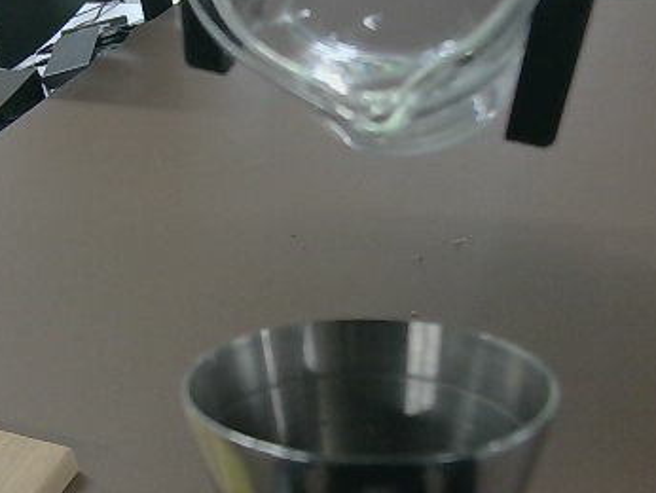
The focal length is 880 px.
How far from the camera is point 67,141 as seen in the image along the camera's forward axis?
0.795 meters

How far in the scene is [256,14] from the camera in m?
0.128

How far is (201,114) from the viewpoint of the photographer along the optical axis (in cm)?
81.6

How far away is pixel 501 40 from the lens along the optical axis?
12.4 centimetres

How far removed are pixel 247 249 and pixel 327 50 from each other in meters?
0.493

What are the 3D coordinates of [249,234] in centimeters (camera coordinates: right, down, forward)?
(-5.7, -0.9, 63.3)

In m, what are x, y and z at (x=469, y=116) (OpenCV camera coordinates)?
(0.021, -0.019, 0.131)

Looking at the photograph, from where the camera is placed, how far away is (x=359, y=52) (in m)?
0.127

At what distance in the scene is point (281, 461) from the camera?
0.099 metres

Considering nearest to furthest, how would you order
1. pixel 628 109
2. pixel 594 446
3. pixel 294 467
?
pixel 294 467 < pixel 594 446 < pixel 628 109

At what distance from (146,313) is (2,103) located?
53.3 centimetres

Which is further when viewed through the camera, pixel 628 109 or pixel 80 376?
pixel 628 109

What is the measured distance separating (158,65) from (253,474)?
2.889 ft

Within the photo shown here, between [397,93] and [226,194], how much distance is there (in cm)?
56.9

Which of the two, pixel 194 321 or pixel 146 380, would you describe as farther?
pixel 194 321

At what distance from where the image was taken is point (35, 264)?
62.4cm

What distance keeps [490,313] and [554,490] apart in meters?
0.135

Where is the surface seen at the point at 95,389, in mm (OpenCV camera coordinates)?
(-134, 83, 508)

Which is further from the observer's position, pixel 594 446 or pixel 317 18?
pixel 594 446

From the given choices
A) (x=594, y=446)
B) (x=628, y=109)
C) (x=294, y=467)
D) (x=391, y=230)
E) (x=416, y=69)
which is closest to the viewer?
(x=294, y=467)

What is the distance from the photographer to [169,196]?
2.270ft

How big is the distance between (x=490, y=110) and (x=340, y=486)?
62mm

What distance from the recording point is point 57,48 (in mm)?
1161
